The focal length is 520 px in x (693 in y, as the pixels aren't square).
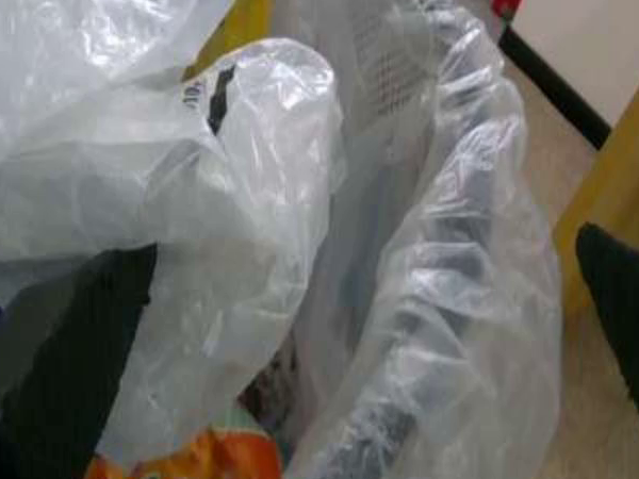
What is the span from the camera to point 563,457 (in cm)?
61.4

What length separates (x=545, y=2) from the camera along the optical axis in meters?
1.243

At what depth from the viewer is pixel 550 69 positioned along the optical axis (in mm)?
1247

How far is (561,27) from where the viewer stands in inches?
48.02

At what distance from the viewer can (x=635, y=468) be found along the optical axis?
24.84 inches

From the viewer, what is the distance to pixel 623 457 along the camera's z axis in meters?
0.637
